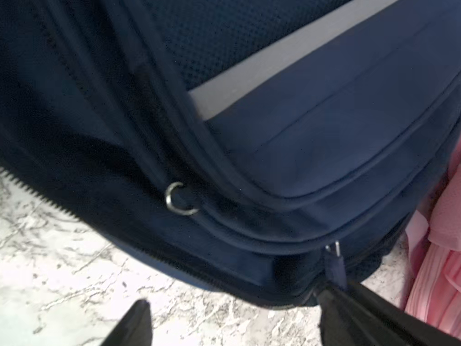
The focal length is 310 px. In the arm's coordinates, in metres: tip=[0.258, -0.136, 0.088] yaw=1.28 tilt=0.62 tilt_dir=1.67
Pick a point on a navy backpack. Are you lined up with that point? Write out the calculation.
Navy backpack: pixel (193, 38)
Going straight down, the gripper lands at: (144, 208)
Error right in the picture: about -0.002 m
Error up in the picture: about 0.076 m
Picture right, in the arm's axes = (cos(yaw), sin(yaw)) = (cos(1.28), sin(1.28)) = (0.287, 0.958)
Picture up, in the arm's axes = (-sin(yaw), cos(yaw)) = (-0.958, 0.287)
Move = error right * picture right + error up * picture up = -0.002 * (0.287, 0.958) + 0.076 * (-0.958, 0.287) = (-0.073, 0.020) m
New position = tip + move = (0.258, -0.136) + (-0.073, 0.020) = (0.185, -0.116) m
Length of the move = sqrt((-0.073)^2 + 0.020^2) = 0.076 m
Lined up (within 0.02 m)? 0.076 >= 0.02, so no
